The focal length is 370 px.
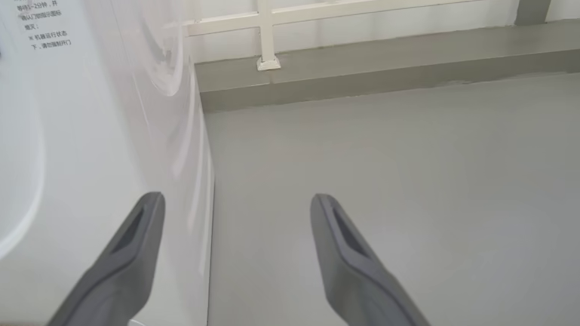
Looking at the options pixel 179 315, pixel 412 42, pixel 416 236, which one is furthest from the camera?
pixel 412 42

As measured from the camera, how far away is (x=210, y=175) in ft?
2.52

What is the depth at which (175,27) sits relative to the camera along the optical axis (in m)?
0.55

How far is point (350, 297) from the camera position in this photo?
0.08 meters

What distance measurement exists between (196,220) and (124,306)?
19.60 inches

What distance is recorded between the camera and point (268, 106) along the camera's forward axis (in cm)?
115.8

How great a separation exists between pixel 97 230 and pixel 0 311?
0.21 m

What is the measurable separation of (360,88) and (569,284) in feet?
2.37

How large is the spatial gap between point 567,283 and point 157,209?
2.329ft

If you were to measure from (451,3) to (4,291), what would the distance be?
4.330ft

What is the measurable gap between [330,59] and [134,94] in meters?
1.02

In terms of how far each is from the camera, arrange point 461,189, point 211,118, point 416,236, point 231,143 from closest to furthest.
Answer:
1. point 416,236
2. point 461,189
3. point 231,143
4. point 211,118

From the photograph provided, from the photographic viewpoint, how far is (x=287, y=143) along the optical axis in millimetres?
980

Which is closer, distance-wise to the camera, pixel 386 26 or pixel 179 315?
pixel 179 315

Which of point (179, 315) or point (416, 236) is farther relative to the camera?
point (416, 236)

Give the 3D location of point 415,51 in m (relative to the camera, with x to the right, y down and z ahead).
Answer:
(0.385, -0.348, 1.247)

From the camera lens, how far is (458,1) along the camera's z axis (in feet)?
3.96

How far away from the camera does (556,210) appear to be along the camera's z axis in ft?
2.45

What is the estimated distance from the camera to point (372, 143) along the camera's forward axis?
0.95 metres

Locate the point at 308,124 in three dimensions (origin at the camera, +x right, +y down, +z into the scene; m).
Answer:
(0.046, -0.108, 1.055)

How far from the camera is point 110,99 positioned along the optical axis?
271 mm

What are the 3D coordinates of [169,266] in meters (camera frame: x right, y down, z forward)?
(-0.130, 0.111, 0.382)

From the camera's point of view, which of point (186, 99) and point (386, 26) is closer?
point (186, 99)
